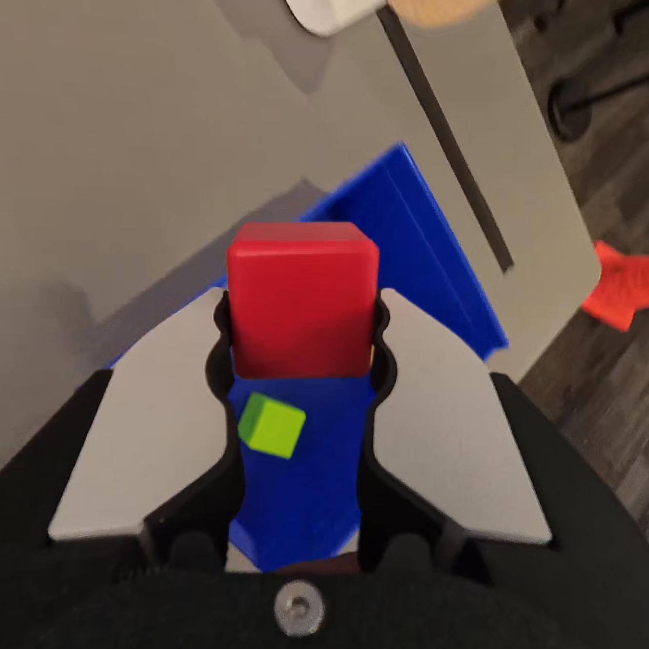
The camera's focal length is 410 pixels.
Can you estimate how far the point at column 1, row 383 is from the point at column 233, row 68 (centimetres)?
31.4
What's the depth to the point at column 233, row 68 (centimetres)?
35.4
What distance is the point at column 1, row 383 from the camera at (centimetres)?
28.3
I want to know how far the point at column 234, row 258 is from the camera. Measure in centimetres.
10.7
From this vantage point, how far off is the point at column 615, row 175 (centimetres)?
189.2
